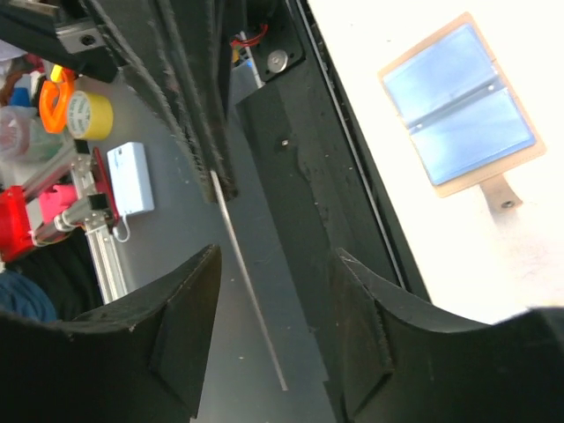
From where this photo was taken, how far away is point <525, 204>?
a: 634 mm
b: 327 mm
b
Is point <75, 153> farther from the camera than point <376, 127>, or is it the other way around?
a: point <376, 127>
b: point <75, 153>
b
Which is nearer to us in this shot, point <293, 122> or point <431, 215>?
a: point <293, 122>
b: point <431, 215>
b
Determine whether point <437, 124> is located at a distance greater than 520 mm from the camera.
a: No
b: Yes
a
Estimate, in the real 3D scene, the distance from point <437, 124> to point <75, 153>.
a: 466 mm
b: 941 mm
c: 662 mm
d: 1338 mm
c
